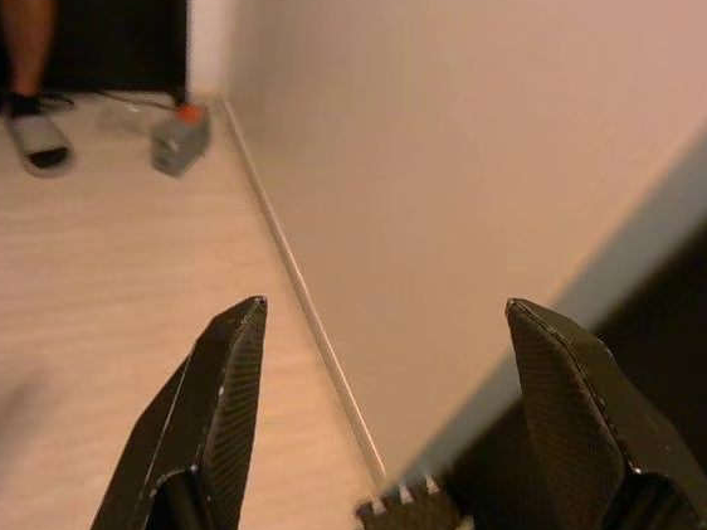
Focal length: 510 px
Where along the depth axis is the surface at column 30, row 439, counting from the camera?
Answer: about 86.8 cm
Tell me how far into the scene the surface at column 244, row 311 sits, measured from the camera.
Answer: about 10.0 cm
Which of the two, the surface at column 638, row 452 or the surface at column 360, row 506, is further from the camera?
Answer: the surface at column 360, row 506
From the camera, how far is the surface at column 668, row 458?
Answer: about 6.9 cm
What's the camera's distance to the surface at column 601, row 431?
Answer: about 7.3 cm
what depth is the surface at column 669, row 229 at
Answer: about 43.8 cm
